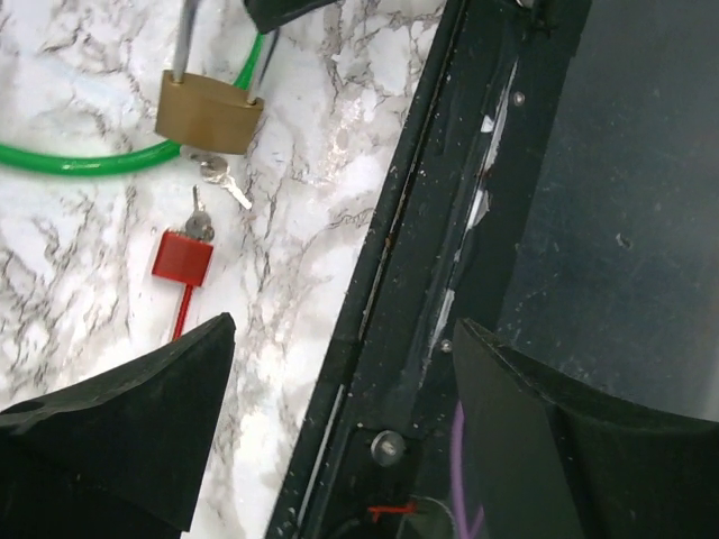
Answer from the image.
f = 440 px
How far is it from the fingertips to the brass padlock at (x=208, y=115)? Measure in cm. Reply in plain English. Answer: I estimate 17.3 centimetres.
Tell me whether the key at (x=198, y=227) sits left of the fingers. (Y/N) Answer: Y
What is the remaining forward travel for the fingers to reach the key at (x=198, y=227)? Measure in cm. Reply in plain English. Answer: About 14.1 centimetres along the axis.
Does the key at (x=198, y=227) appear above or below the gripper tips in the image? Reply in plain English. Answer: In the image, the key at (x=198, y=227) is above the gripper tips.
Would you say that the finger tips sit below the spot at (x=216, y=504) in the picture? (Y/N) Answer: N.
